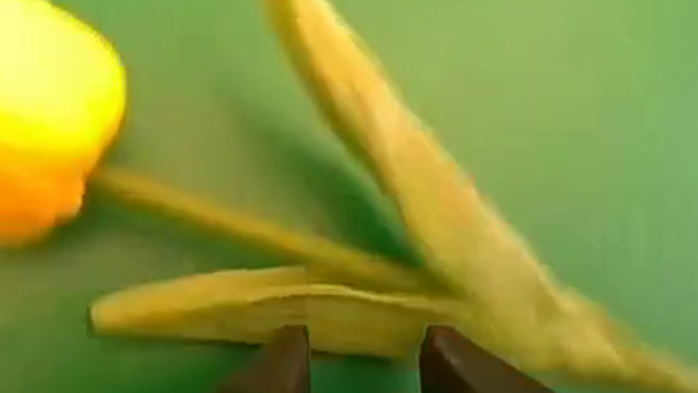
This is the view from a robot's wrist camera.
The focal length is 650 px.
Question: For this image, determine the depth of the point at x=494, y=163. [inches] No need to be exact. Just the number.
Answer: 5

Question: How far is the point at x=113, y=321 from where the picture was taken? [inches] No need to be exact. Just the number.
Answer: 4

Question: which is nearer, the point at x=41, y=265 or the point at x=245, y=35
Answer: point at x=41, y=265

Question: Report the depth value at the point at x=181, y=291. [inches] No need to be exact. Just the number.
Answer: 4

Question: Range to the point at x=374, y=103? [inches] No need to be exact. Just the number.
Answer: 4

